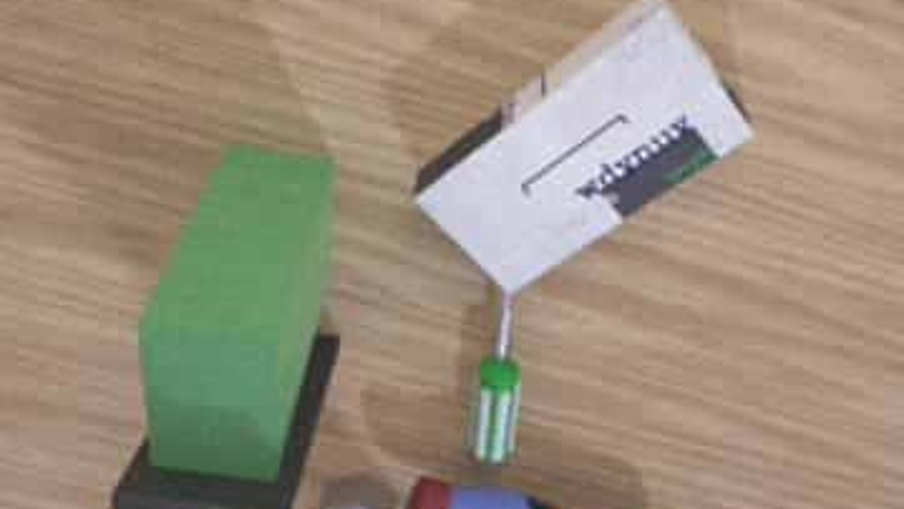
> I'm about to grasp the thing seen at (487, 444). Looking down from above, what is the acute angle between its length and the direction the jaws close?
87°
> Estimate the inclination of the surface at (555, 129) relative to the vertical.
90°
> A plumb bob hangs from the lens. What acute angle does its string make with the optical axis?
34°
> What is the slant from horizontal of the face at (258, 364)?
0°
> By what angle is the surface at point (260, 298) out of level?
90°
